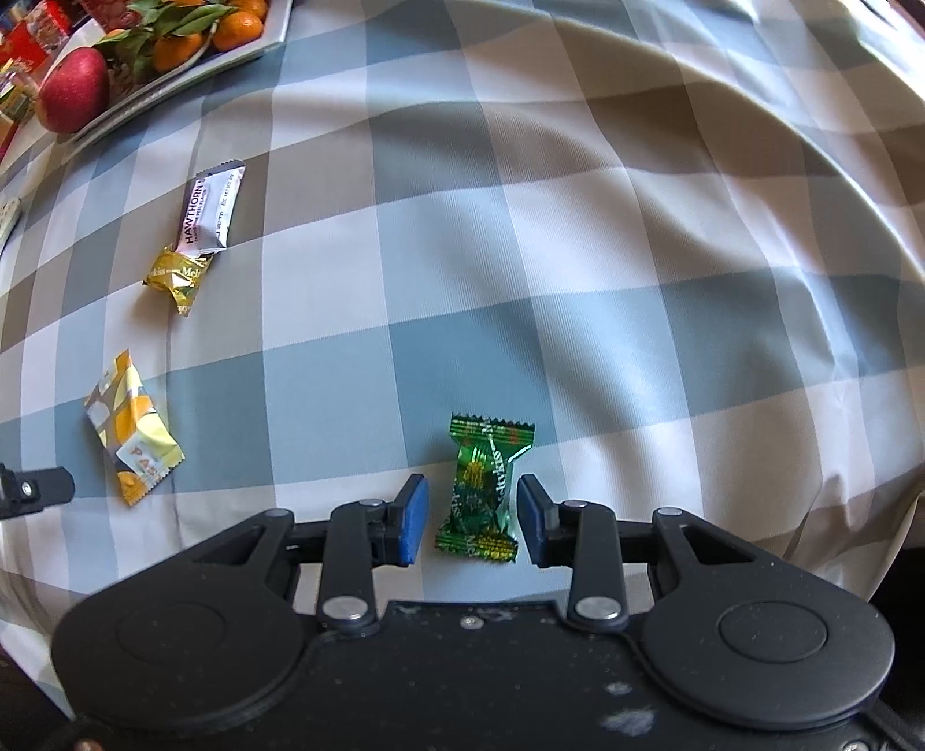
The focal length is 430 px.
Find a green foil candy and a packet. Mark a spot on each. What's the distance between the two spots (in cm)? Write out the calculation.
Green foil candy: pixel (483, 491), depth ≈ 16.1 cm
Packet: pixel (132, 424), depth ≈ 16.6 cm
Offset across the image ≈ 17.7 cm
Depth offset = 16.6 - 16.1 = 0.5 cm
Straight-line distance = √(offset across the image² + depth offset²) = √(17.7² + 0.5²) = 17.7 cm
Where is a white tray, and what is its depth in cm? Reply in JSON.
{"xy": [191, 69], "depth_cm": 20.9}
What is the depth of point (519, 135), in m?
0.201
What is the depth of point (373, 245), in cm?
19.5
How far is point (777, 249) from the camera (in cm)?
18.1
